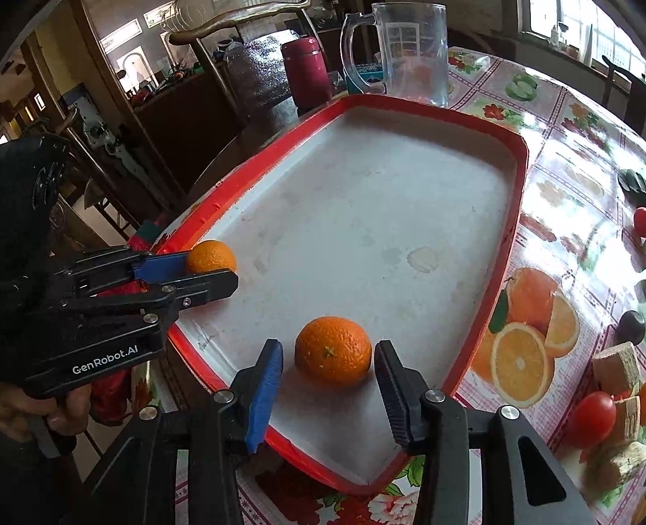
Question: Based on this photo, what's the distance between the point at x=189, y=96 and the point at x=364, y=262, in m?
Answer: 1.077m.

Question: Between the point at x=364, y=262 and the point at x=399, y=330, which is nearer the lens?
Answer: The point at x=399, y=330.

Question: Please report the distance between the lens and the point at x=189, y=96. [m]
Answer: 0.799m.

